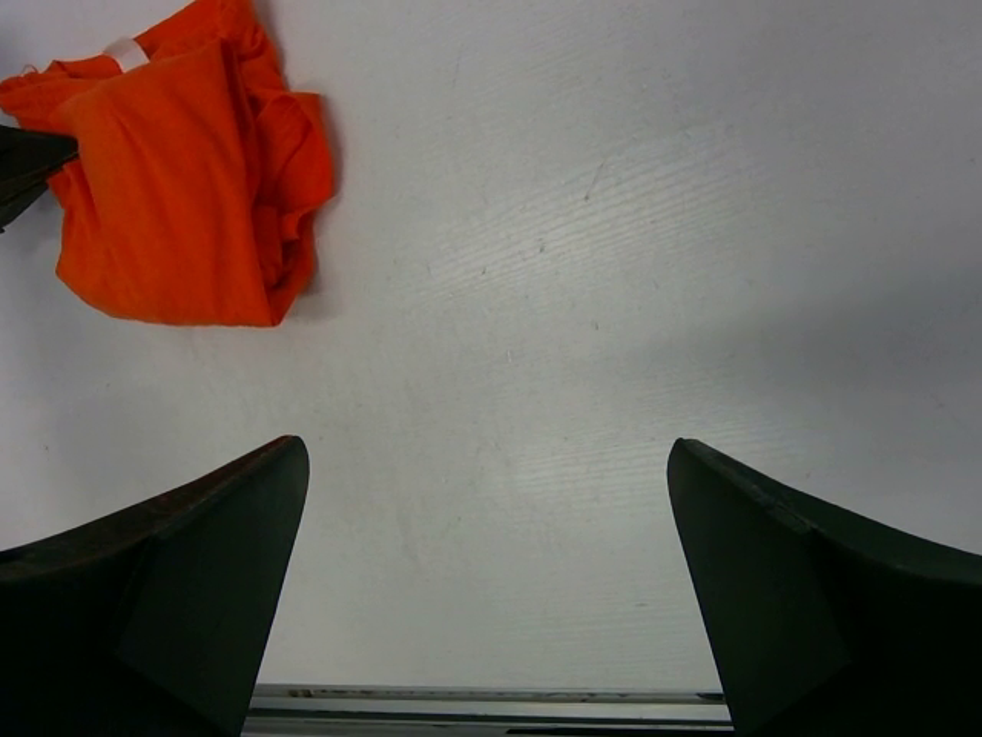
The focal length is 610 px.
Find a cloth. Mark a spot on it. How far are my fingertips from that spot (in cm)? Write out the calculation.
Where the fingertips would meet: pixel (475, 442), depth ≈ 14.9 cm
Cloth: pixel (195, 185), depth ≈ 36.3 cm
Forward = object depth - fingertip depth = 36.3 - 14.9 = 21.4 cm
Right of the fingertips ≈ -17.4 cm
Down from the fingertips ≈ -12.9 cm
Distance = sqrt(forward^2 + right^2 + down^2) = sqrt(21.4^2 + (-17.4)^2 + (-12.9)^2) = 30.4 cm
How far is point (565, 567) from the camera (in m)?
0.37
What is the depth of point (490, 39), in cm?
31.8
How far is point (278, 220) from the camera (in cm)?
37.0
